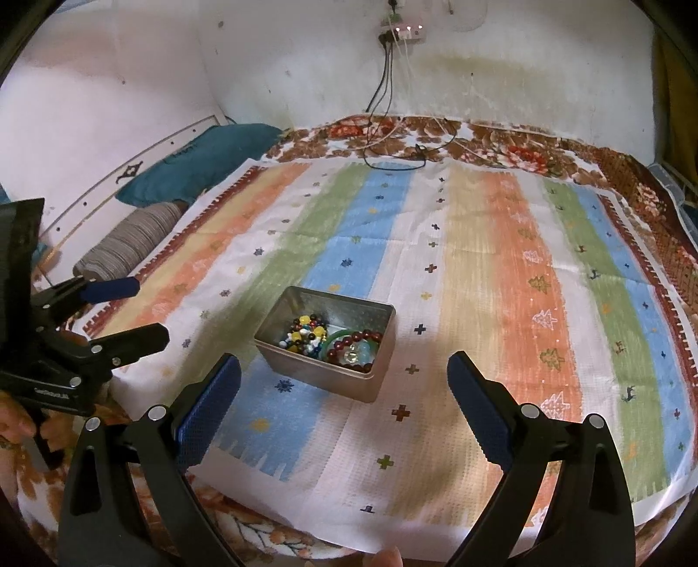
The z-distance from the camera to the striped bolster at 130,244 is 56.2 cm.
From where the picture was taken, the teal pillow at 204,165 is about 78.0 cm away.
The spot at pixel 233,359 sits 10.1 cm from the camera.
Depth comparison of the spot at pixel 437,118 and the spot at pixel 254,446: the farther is the spot at pixel 437,118.
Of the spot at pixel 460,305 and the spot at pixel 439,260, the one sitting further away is the spot at pixel 439,260.
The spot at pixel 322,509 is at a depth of 18.2 cm.
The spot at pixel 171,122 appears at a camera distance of 84.8 cm.
